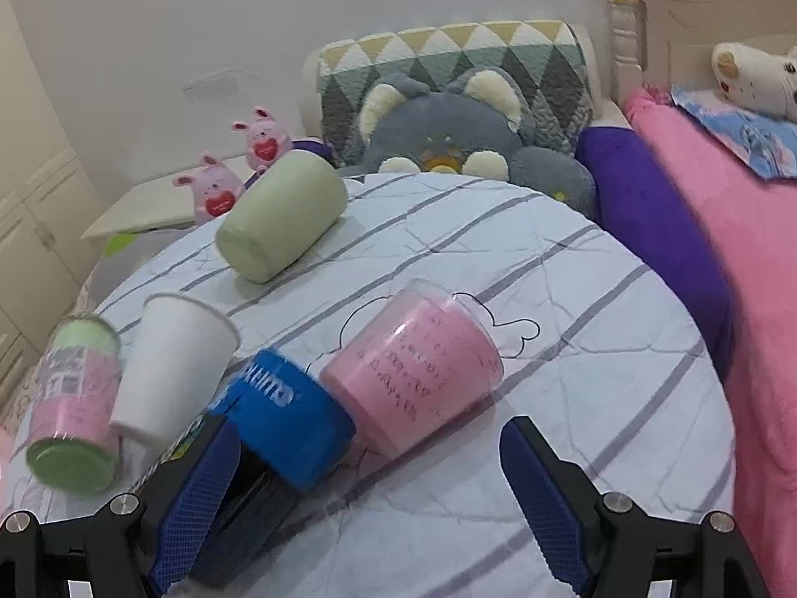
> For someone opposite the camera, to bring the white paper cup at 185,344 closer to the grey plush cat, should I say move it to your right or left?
left
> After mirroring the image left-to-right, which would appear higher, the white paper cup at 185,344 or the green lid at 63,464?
the white paper cup
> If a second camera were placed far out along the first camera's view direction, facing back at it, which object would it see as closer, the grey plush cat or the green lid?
the grey plush cat
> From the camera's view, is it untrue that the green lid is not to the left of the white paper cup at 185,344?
yes
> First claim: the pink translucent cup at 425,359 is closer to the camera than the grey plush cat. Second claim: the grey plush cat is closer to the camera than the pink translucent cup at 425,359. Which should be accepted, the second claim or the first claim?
the first claim
